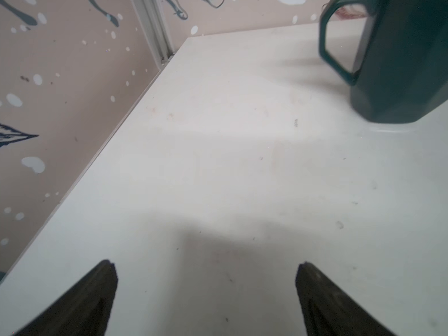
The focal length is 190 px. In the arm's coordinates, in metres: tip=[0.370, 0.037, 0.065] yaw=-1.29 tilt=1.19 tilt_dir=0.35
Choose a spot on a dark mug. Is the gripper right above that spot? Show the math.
Dark mug: pixel (411, 58)
Where the gripper would land: (223, 290)
Gap right in the picture: about 0.154 m
Gap up in the picture: about 0.119 m
Picture right, in the arm's axes = (cos(yaw), sin(yaw)) = (cos(-1.29), sin(-1.29)) = (0.277, -0.961)
Picture up, in the arm's axes = (-sin(yaw), cos(yaw)) = (0.961, 0.277)
Move = gap right * picture right + gap up * picture up = 0.154 * (0.277, -0.961) + 0.119 * (0.961, 0.277) = (0.157, -0.115) m
New position = tip + move = (0.370, 0.037) + (0.157, -0.115) = (0.527, -0.078) m
Distance to move = sqrt(0.157^2 + (-0.115)^2) = 0.195 m
Lined up (within 0.02 m)? 0.195 >= 0.02, so no
